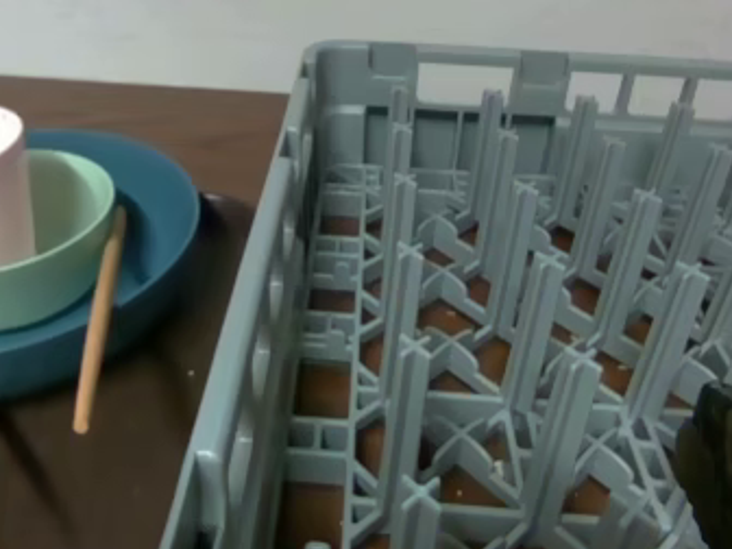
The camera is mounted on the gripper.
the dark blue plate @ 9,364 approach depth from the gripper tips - 155 millimetres
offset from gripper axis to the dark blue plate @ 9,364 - Left: 127 millimetres and down: 109 millimetres
